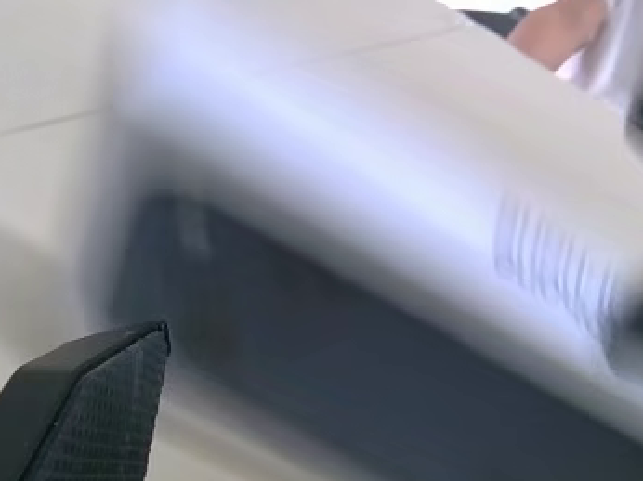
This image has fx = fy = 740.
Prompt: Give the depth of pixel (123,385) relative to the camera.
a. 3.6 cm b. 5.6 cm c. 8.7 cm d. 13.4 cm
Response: c. 8.7 cm

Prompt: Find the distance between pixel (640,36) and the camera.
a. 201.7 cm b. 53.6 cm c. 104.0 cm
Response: c. 104.0 cm

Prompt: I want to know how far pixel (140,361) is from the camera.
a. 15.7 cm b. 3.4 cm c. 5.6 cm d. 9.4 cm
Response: d. 9.4 cm

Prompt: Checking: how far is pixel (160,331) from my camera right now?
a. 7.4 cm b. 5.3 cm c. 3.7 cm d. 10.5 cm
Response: d. 10.5 cm

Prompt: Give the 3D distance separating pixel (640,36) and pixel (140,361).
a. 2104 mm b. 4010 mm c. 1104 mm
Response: c. 1104 mm

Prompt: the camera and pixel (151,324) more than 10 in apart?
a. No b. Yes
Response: a. No

